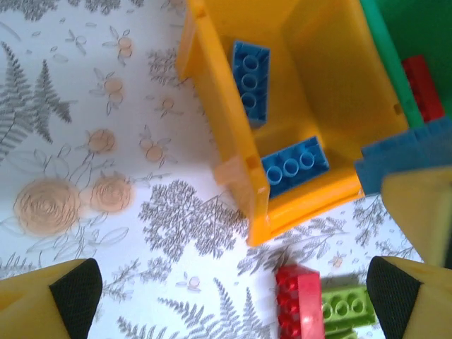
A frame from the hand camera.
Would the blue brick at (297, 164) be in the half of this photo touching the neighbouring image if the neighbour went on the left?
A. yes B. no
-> B.
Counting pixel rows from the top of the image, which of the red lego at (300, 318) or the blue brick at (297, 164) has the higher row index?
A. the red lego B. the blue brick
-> A.
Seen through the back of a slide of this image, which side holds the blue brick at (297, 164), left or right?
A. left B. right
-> A.
